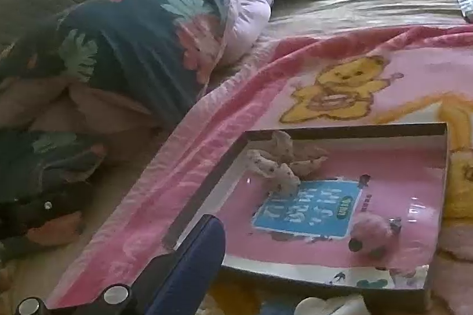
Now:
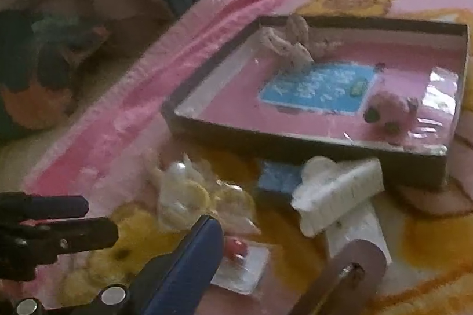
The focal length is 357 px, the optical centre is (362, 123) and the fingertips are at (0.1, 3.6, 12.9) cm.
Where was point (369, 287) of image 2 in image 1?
out of view
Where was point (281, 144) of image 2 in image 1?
[275, 281]
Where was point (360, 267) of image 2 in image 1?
out of view
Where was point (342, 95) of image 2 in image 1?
[330, 217]
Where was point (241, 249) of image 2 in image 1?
out of view
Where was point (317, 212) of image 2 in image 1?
out of view
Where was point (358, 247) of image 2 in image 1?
out of view
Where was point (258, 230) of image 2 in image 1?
out of view
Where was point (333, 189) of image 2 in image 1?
out of view
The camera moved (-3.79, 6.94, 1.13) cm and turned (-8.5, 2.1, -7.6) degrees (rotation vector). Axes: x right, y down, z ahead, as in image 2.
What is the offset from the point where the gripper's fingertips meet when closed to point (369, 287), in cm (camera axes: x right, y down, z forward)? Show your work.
In image 1: out of view, so can't triangulate
Depth ~ 20.3 cm
Right of the camera ~ 0.4 cm
Down from the camera ~ 10.1 cm
Offset = (right, down, depth) - fingertips = (0.4, 10.1, 20.3) - (0.1, 3.6, 12.9) = (0.3, 6.5, 7.4) cm
Would closing now pinch that exact spot? no
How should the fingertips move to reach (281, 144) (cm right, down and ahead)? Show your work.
In image 1: (275, 281)
Lens distortion: too large to triangulate
Depth ~ 29.7 cm
Right of the camera ~ -6.9 cm
Down from the camera ~ 1.8 cm
Offset = (right, down, depth) - fingertips = (-6.9, 1.8, 29.7) - (0.1, 3.6, 12.9) = (-7.0, -1.8, 16.8) cm
Would closing now pinch that exact spot? no
